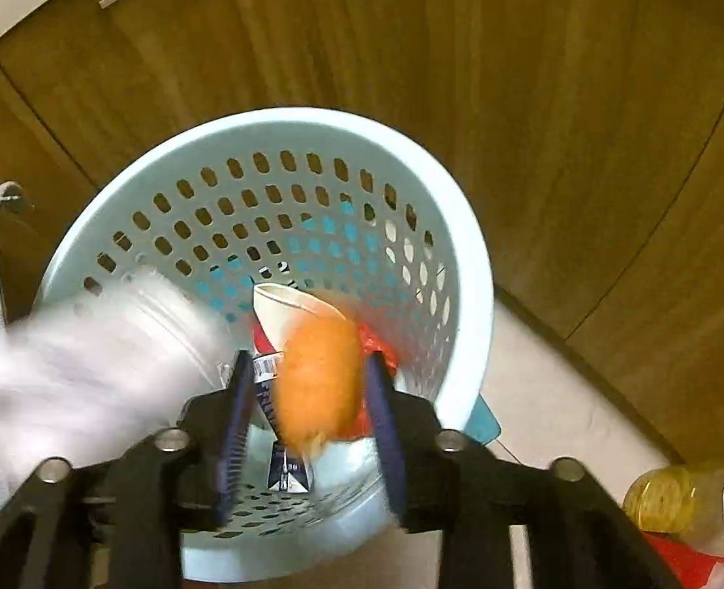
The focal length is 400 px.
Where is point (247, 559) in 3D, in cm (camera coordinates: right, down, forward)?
(-3.9, 9.9, 12.1)

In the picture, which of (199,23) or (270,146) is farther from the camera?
(199,23)

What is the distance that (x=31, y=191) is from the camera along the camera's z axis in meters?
0.36

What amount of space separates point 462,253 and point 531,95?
34.4 centimetres

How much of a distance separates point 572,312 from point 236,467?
0.67 metres

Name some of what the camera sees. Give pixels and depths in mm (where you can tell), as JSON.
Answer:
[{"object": "paper cup", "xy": [288, 308]}, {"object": "oil bottle", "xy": [674, 497]}, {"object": "white milk carton", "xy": [85, 367]}, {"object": "light blue perforated bin", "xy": [470, 275], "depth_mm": 167}, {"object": "orange bread roll", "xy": [318, 380]}]

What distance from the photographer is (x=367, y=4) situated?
1.548 feet

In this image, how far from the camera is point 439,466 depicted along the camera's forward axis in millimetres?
78

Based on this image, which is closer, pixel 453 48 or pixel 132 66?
pixel 132 66

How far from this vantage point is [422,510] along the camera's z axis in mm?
68

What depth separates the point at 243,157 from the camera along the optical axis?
0.861ft

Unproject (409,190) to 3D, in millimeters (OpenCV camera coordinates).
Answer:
(27, -56, 213)

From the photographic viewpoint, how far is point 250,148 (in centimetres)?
25.6

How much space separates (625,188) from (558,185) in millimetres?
103

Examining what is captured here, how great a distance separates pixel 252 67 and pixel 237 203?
309 mm

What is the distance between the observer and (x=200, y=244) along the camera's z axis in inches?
12.15

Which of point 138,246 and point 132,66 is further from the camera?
point 132,66

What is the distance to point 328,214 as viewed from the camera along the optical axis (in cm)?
29.8
